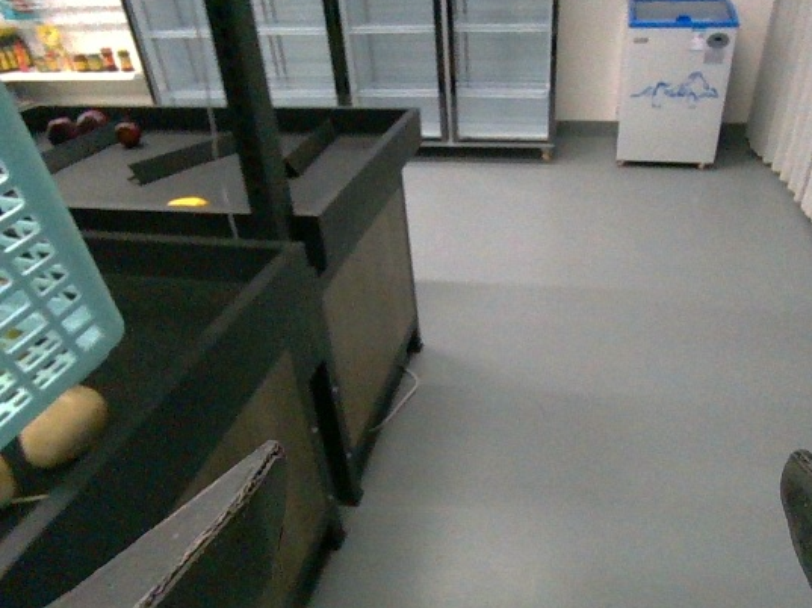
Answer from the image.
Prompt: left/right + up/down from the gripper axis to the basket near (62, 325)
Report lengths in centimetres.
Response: 25.3 cm left, then 10.0 cm down.

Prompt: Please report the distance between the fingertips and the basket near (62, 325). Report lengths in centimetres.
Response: 35.3 cm.

